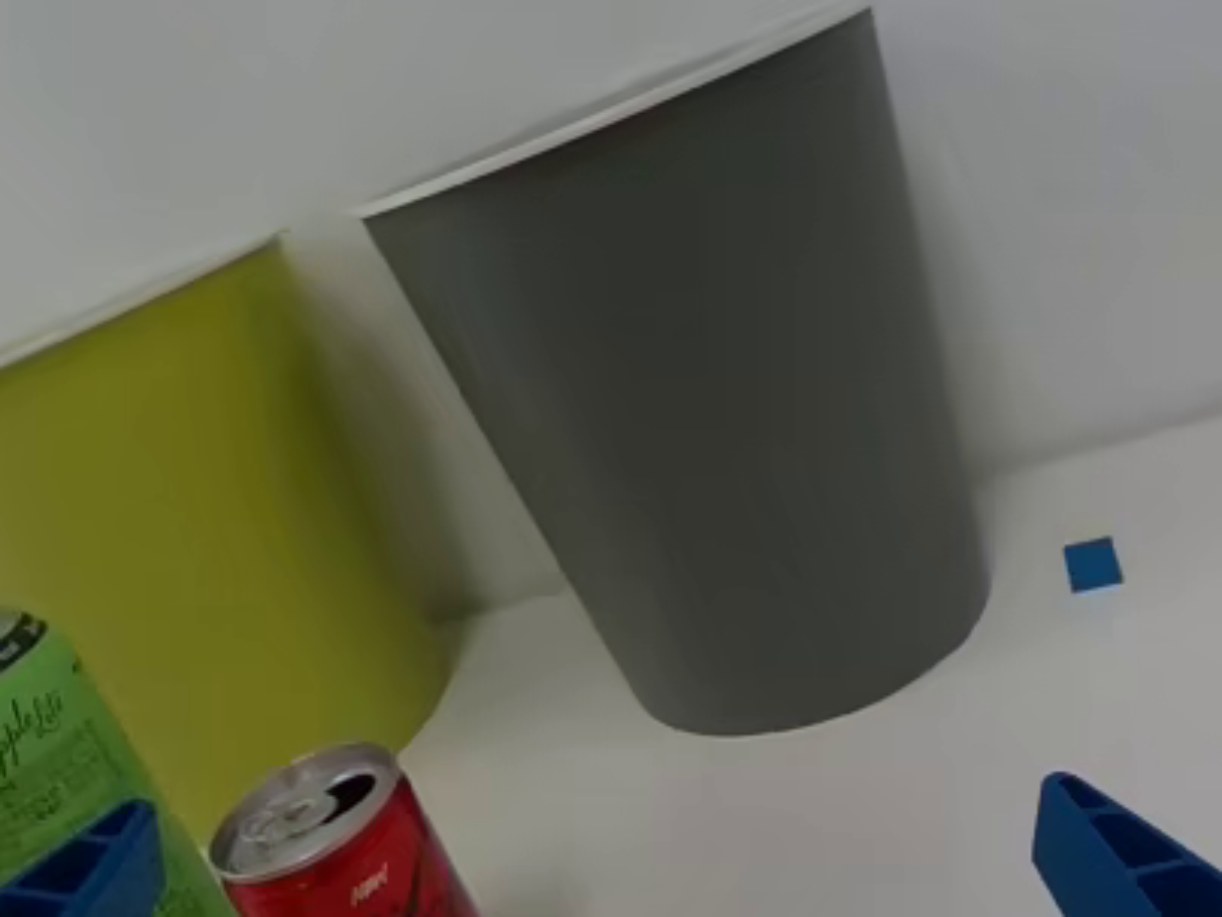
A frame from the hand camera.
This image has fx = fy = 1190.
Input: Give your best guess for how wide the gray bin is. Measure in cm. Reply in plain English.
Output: From the image, the width of the gray bin is estimated at 16.2 cm.
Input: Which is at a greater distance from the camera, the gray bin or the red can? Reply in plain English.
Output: Between the red can and the gray bin, the one that lies farther from the camera is the gray bin.
